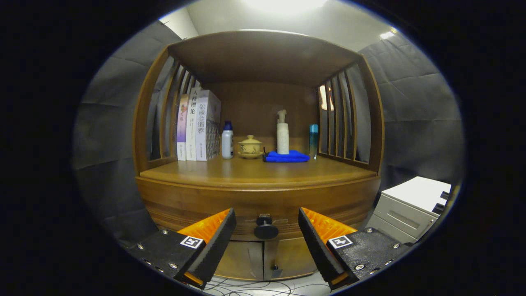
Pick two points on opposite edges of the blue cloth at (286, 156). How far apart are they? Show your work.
Actual size ~ 12.9 cm
Edge pixels: (266, 156), (309, 156)
Size in the image = 309 - 266 = 43 px
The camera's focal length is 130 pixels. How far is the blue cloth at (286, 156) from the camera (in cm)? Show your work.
Distance = focal length * actual size / size in the image = 130 * 12.9 / 43 = 39.0 cm
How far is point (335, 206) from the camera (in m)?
0.214
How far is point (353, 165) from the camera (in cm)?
32.1
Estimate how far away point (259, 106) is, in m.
0.523
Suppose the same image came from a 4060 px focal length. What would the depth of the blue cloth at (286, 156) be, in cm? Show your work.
Distance = focal length * actual size / size in the image = 4060 * 12.9 / 43 = 1218.0 cm
